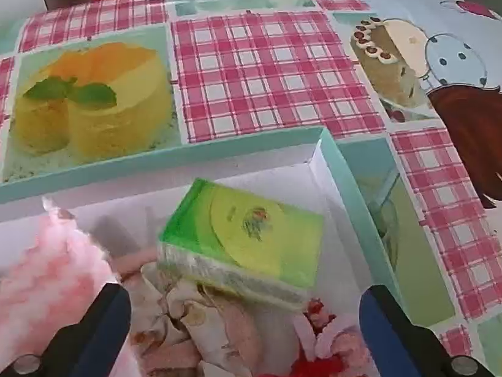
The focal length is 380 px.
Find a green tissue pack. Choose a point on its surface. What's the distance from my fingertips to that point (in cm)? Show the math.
Where the fingertips would meet: at (244, 291), depth ~ 12.9 cm
Green tissue pack: at (250, 246), depth ~ 15.2 cm
Ahead = object depth - fingertip depth = 15.2 - 12.9 = 2.3 cm
Right of the fingertips ~ 0.2 cm
Down from the fingertips ~ -1.2 cm
Distance = sqrt(ahead**2 + right**2 + down**2) = sqrt(2.3**2 + 0.2**2 + (-1.2)**2) = 2.6 cm
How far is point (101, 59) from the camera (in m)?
0.24
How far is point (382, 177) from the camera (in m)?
0.21
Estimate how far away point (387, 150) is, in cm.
21.7
